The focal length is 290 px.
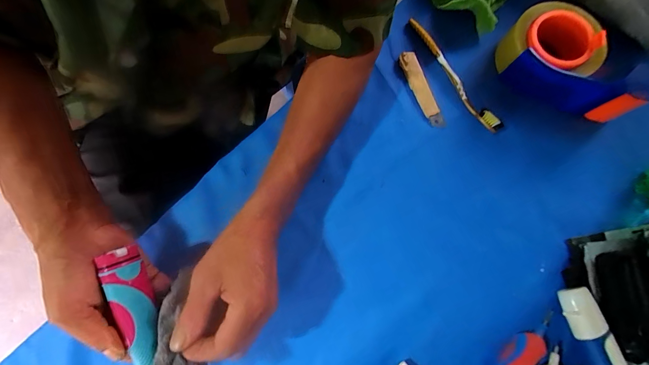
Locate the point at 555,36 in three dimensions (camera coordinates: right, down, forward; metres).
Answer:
(0.311, -0.196, 0.393)

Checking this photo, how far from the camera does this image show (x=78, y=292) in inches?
9.96

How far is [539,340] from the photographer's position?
0.31m

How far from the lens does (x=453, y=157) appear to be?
372mm

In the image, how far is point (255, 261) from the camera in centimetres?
26.6

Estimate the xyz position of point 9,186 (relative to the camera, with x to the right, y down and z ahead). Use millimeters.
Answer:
(-287, 3, 266)

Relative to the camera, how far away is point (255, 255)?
0.27 m

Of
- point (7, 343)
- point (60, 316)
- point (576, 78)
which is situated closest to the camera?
point (60, 316)

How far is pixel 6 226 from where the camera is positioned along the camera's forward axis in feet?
2.94

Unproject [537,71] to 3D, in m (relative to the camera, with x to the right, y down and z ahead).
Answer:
(0.249, -0.130, 0.340)

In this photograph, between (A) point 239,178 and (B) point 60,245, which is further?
(A) point 239,178

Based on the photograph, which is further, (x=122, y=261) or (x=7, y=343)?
(x=7, y=343)

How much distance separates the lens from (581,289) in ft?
1.05

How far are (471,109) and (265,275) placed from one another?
1.049 feet

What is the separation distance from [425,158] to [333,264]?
6.98 inches

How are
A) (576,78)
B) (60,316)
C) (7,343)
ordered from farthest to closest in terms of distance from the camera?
(7,343), (576,78), (60,316)

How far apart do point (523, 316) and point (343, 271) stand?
210 mm

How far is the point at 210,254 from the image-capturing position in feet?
0.88

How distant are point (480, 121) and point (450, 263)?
0.18 metres

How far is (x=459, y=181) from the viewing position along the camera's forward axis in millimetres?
371

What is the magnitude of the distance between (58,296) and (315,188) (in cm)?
26.0

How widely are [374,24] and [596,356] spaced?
40.3cm

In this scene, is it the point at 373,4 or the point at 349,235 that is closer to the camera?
the point at 373,4
